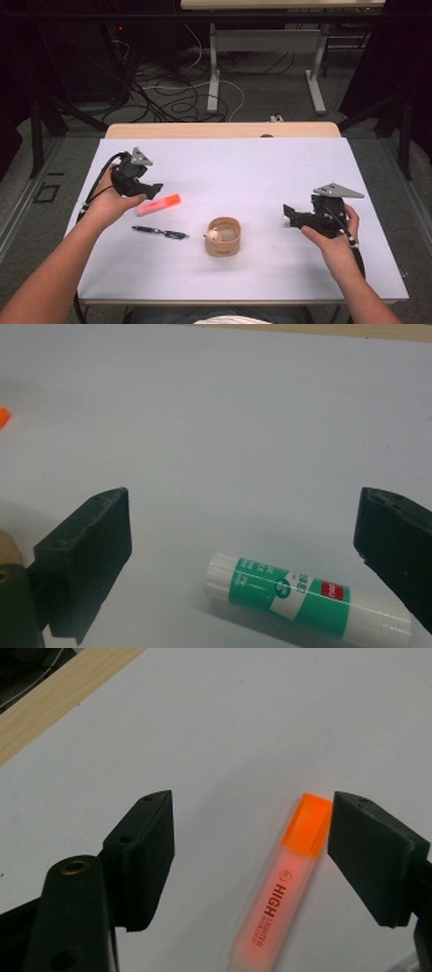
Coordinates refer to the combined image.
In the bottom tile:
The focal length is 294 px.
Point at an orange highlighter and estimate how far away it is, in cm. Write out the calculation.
Location: (281, 884)
Edges: (265, 880), (301, 895)
Span in pixels = sqrt((301 - 265)^2 + (895 - 880)^2) = 39 px
Real span ≈ 2.3 cm
Distance = focal length * real span / span in pixels = 294 * 2.3 / 39 = 17.3 cm
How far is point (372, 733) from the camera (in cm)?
21.5
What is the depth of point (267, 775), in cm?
21.9
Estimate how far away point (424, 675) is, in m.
0.22
